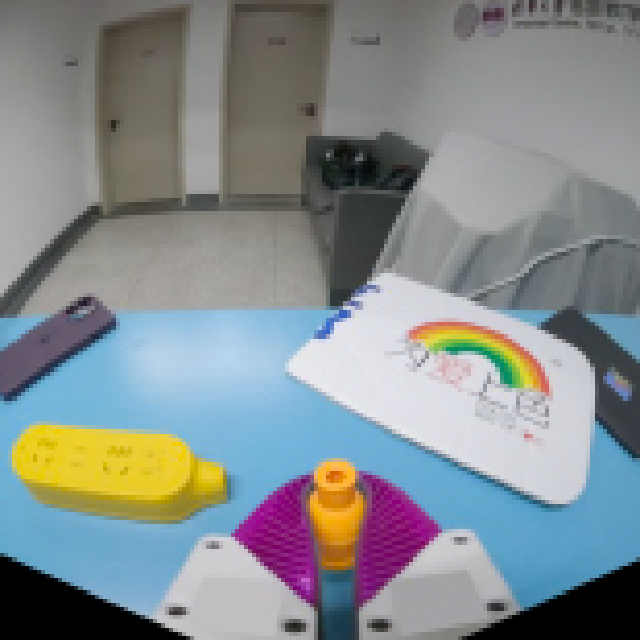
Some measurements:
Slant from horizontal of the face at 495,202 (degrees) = 39
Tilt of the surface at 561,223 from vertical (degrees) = 17
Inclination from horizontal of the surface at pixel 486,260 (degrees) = 89
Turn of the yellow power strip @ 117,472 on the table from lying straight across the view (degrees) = 8
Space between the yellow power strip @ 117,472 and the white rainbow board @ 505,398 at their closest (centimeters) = 11.2
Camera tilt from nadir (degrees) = 54
